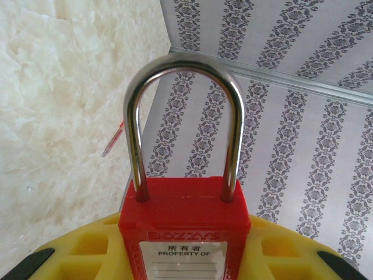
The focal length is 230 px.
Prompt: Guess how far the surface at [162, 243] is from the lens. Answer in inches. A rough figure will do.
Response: Estimated at 3 in.

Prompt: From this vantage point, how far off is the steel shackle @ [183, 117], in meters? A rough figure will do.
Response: Looks like 0.83 m.

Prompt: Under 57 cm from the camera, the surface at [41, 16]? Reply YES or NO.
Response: YES

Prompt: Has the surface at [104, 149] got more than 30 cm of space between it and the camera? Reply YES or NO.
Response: YES

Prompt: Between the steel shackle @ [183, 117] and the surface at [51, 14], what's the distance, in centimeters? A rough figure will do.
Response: Looks like 58 cm.

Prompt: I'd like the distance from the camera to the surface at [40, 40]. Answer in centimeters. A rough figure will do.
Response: I'd estimate 27 cm.

